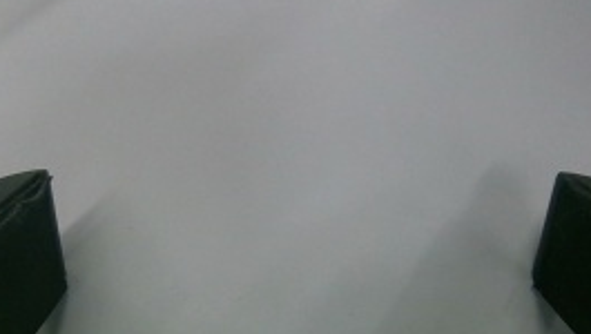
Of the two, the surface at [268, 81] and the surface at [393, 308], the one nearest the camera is the surface at [393, 308].
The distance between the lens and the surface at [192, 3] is 12.6 centimeters.
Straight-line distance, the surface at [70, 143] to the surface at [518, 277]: 10.0 centimeters.
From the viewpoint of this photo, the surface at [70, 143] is 10.6 centimeters away.
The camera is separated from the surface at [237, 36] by 12.2 centimeters.
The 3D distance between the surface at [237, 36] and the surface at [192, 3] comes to 1.6 centimeters.
